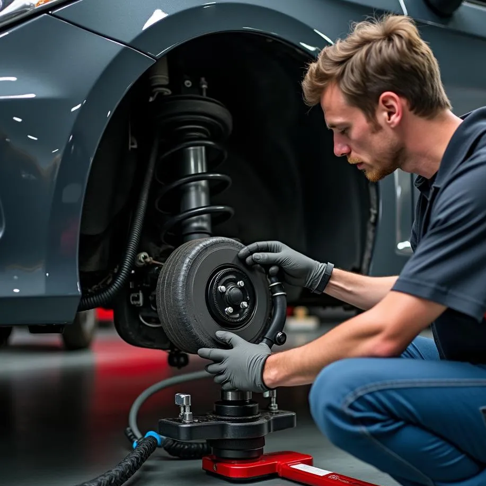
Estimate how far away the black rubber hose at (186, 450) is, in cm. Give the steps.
Edges: (162, 447), (209, 452)
Physical span ≈ 12.7 cm
Span in pixels = √((209 − 162)² + (452 − 447)²) = 47 px
Focal length ≈ 670 px
Depth = focal length × physical span ÷ span in pixels = 670 × 12.7 ÷ 47 = 181.0 cm
